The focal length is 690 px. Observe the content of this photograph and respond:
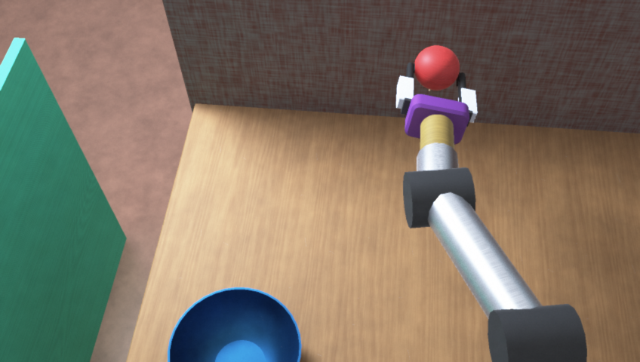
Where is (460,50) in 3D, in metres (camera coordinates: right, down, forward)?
(0.231, -0.215, 1.145)

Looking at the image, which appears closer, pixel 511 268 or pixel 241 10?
pixel 511 268

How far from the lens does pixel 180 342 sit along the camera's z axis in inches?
39.72

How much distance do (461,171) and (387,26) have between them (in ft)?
1.342

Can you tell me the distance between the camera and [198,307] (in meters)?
1.026

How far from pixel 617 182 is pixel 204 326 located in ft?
2.442

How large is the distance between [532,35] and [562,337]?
0.622m

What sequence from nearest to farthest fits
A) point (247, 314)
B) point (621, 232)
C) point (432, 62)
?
1. point (432, 62)
2. point (247, 314)
3. point (621, 232)

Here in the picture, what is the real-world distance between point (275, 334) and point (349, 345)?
114mm

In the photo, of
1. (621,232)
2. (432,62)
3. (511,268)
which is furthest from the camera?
(621,232)

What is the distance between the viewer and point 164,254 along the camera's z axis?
1148mm

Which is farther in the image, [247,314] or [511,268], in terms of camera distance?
[247,314]

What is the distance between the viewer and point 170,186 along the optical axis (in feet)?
6.428

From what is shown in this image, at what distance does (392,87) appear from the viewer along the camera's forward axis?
123.4 cm

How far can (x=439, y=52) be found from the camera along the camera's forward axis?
0.972 m

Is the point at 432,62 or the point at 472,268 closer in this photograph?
the point at 472,268

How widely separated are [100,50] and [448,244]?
1.818 m

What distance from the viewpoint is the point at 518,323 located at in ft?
2.046

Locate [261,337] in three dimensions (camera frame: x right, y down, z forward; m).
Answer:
(-0.089, 0.238, 1.055)

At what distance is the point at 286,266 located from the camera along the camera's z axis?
1131 mm

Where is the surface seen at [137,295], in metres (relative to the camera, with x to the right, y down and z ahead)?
(-0.466, 0.292, 1.773)

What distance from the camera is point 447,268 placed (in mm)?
1122

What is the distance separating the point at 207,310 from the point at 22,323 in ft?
1.644
